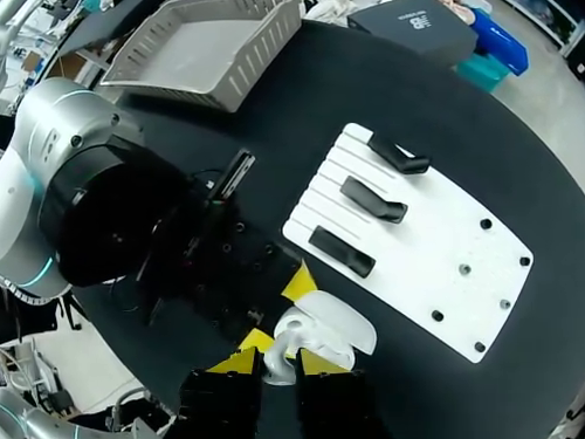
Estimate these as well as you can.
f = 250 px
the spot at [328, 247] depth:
23.9 centimeters
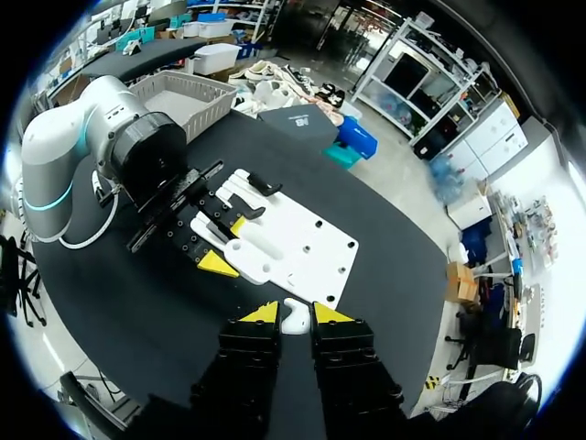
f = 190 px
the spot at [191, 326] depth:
24.6 centimeters
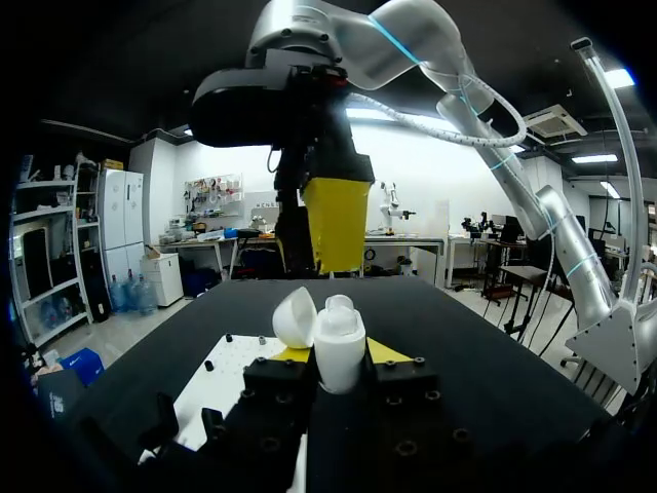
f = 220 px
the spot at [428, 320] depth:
40.1 centimeters
